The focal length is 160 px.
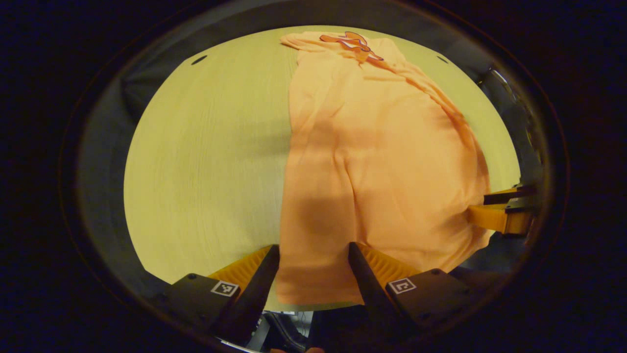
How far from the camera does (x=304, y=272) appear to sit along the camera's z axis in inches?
5.19

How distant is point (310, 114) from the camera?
165mm

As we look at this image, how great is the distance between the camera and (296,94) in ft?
0.572

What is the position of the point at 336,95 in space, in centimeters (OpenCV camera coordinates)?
(2.9, -12.1, 17.1)

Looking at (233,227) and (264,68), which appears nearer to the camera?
(233,227)

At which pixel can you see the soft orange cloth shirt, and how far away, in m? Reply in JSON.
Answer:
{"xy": [372, 162], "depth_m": 0.155}

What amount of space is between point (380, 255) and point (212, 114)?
0.927 feet

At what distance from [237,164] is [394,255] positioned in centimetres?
20.8

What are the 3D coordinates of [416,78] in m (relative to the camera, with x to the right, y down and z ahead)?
(0.186, -0.208, 0.178)

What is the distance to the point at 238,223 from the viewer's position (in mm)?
146

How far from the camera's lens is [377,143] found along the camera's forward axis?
0.523 feet

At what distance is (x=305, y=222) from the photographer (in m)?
0.144

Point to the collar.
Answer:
[352, 44]

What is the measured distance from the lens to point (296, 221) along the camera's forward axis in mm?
145

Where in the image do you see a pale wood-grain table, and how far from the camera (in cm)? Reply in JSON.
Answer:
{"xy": [205, 162], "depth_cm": 16.2}

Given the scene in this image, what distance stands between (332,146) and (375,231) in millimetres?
107

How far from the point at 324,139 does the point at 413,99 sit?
0.557 feet

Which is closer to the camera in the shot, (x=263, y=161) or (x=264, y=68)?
(x=263, y=161)

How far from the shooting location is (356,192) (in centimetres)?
14.8

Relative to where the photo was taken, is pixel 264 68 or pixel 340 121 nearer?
pixel 340 121
